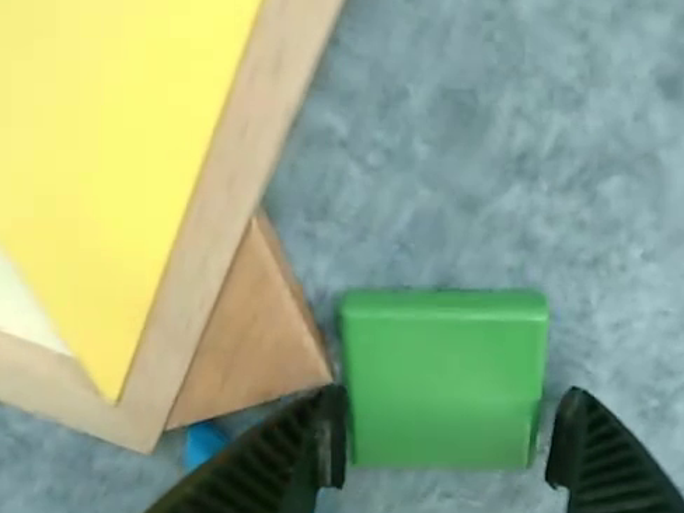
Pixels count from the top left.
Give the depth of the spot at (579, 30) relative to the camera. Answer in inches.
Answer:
Roughly 4 inches.
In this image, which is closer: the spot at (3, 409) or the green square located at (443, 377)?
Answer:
The green square located at (443, 377) is the nearer one.
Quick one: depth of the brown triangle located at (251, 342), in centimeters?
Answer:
The camera is 11 centimeters from the brown triangle located at (251, 342).
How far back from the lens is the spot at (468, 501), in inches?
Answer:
Roughly 5 inches from the viewpoint.
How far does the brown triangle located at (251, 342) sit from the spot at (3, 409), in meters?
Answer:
Close to 0.06 meters.
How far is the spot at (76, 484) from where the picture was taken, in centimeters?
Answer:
The spot at (76, 484) sits about 14 centimeters away.
